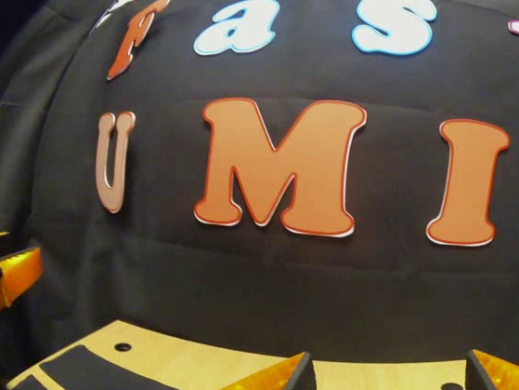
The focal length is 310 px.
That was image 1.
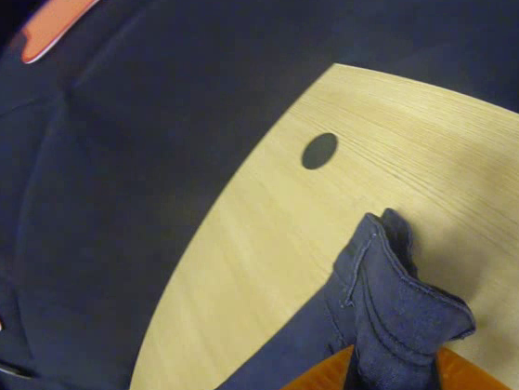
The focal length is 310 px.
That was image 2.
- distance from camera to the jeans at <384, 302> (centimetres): 14
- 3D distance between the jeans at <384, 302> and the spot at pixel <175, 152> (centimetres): 34
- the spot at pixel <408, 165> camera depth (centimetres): 25
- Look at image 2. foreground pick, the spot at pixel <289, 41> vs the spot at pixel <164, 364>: spot at pixel <289, 41>
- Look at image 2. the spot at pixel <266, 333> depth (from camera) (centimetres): 28
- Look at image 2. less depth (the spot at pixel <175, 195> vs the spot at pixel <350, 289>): spot at pixel <350, 289>
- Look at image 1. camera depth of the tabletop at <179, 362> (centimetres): 64
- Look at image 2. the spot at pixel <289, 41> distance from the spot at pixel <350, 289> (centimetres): 35
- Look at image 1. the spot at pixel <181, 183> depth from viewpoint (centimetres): 68
